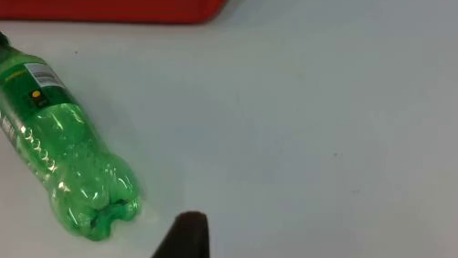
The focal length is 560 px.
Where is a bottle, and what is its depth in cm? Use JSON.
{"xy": [90, 184], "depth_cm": 40.3}
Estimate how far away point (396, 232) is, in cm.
41.3
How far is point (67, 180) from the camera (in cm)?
40.6
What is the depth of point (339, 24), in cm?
55.8
